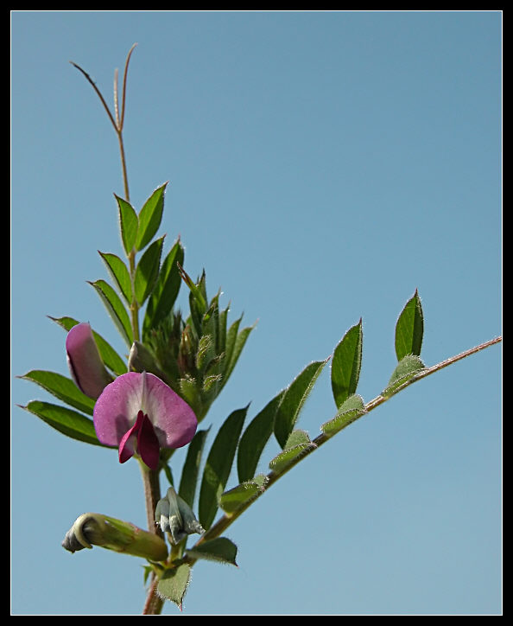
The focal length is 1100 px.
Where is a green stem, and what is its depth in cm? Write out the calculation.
Location: (151, 506)
Edge pixels: (141, 461), (153, 613)
Size in pixels = √((153 - 141)² + (613 - 461)²) = 152 px
Real size ≈ 2.8 cm
Distance from the camera = focal length · real size / size in pixels = 1100 · 2.8 / 152 = 20.3 cm
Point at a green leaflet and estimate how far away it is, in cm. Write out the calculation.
Location: (219, 466)
Edge pixels: (201, 525), (238, 409)
Size in pixels = √((238 - 201)² + (525 - 409)²) = 122 px
Real size ≈ 2.2 cm
Distance from the camera = focal length · real size / size in pixels = 1100 · 2.2 / 122 = 19.8 cm
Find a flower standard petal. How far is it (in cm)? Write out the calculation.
Location: (142, 417)
Edge pixels: (95, 404), (195, 431)
Size in pixels = √((195 - 95)² + (431 - 404)²) = 104 px
Real size ≈ 1.8 cm
Distance from the camera = focal length · real size / size in pixels = 1100 · 1.8 / 104 = 19.0 cm
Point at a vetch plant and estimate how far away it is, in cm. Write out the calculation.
Location: (187, 392)
Edge pixels: (131, 51), (218, 561)
Size in pixels = √((218 - 131)² + (561 - 51)²) = 517 px
Real size ≈ 9.3 cm
Distance from the camera = focal length · real size / size in pixels = 1100 · 9.3 / 517 = 19.8 cm
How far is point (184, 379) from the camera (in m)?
0.199
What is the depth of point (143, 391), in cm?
18.7
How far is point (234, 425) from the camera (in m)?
0.204
